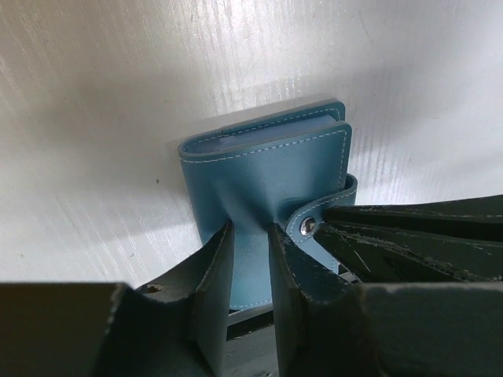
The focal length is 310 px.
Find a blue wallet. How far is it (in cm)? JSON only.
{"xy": [257, 173], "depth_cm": 13.2}
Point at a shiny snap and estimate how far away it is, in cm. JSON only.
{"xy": [308, 224], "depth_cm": 15.6}
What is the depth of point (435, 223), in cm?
12.4
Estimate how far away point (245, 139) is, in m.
0.13
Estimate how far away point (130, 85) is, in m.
0.12
